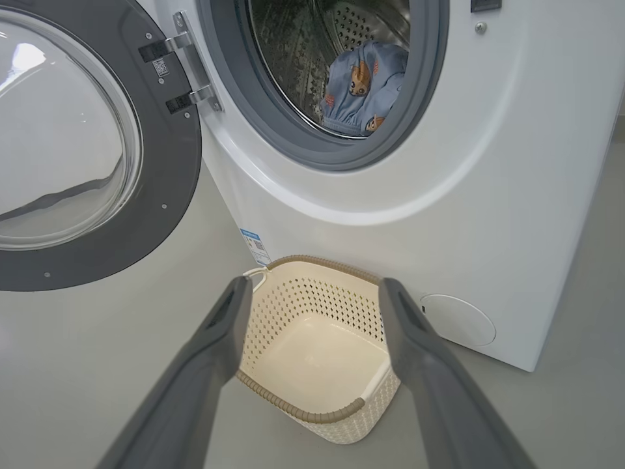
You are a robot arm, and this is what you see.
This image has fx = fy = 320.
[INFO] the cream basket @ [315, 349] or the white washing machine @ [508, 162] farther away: The cream basket.
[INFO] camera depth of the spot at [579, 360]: 429 mm.
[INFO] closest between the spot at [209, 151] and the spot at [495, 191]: The spot at [495, 191].
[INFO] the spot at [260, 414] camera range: 489 mm.
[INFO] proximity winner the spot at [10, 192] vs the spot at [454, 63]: The spot at [454, 63].
